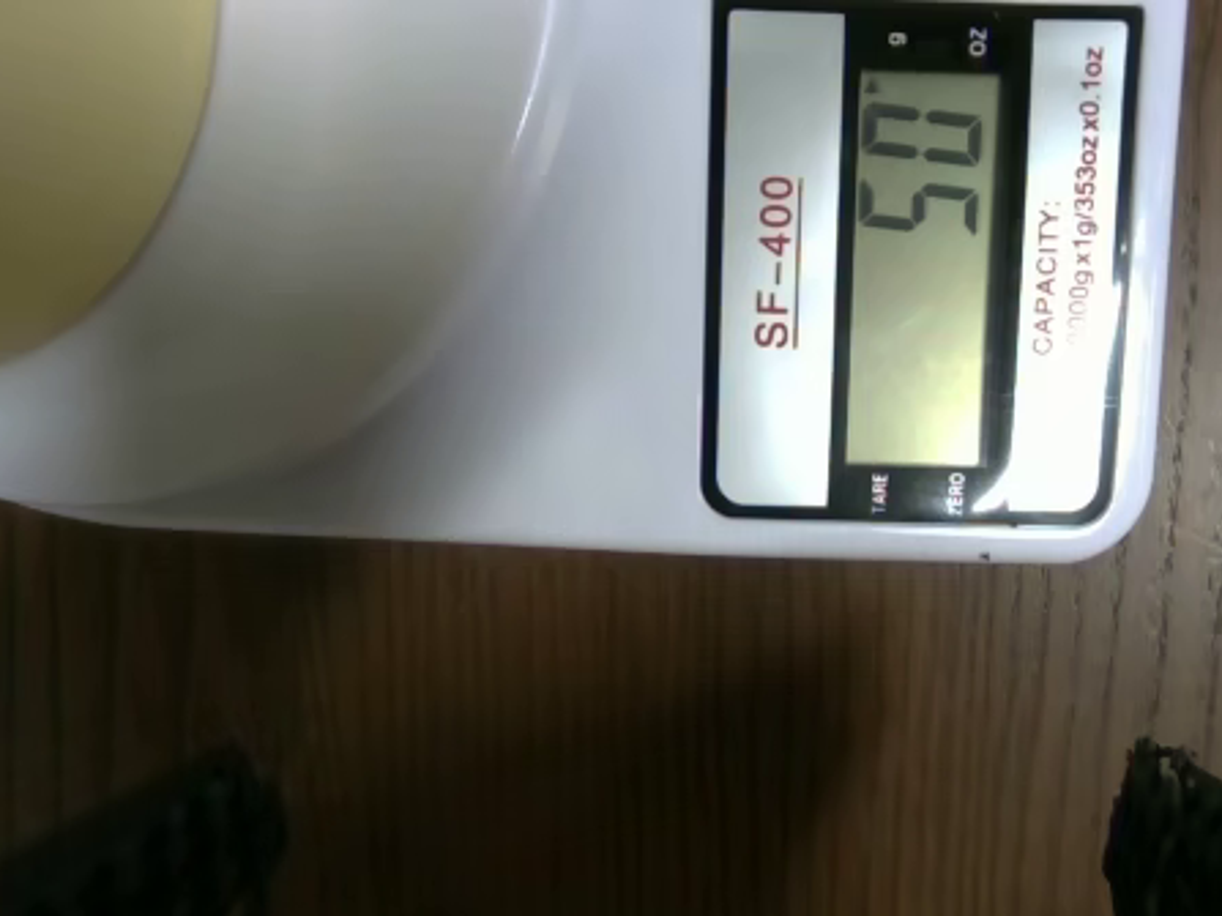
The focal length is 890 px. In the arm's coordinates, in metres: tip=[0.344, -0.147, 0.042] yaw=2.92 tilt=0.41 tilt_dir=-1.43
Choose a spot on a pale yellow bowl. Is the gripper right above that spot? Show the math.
Pale yellow bowl: at (15, 146)
Where the gripper would land: (744, 675)
Offset right in the picture ≈ -0.058 m
Offset up in the picture ≈ 0.066 m
Picture right, in the arm's axes = (cos(yaw), sin(yaw)) = (cos(2.92), sin(2.92)) = (-0.976, 0.220)
Picture up, in the arm's axes = (-sin(yaw), cos(yaw)) = (-0.220, -0.976)
Move = offset right * picture right + offset up * picture up = -0.058 * (-0.976, 0.220) + 0.066 * (-0.220, -0.976) = (0.042, -0.077) m
Goal = tip + move = (0.344, -0.147) + (0.042, -0.077) = (0.386, -0.224) m
Length of the move = sqrt(0.042^2 + (-0.077)^2) = 0.088 m
Lined up (within 0.02 m)? 0.088 >= 0.02, so no
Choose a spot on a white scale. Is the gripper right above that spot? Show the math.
White scale: at (621, 274)
Where the gripper would land: (744, 675)
Offset right in the picture ≈ -0.015 m
Offset up in the picture ≈ 0.061 m
Picture right, in the arm's axes = (cos(yaw), sin(yaw)) = (cos(2.92), sin(2.92)) = (-0.976, 0.220)
Picture up, in the arm's axes = (-sin(yaw), cos(yaw)) = (-0.220, -0.976)
Move = offset right * picture right + offset up * picture up = -0.015 * (-0.976, 0.220) + 0.061 * (-0.220, -0.976) = (0.001, -0.063) m
Goal = tip + move = (0.344, -0.147) + (0.001, -0.063) = (0.345, -0.210) m
Length of the move = sqrt(0.001^2 + (-0.063)^2) = 0.063 m
Lined up (within 0.02 m)? 0.063 >= 0.02, so no
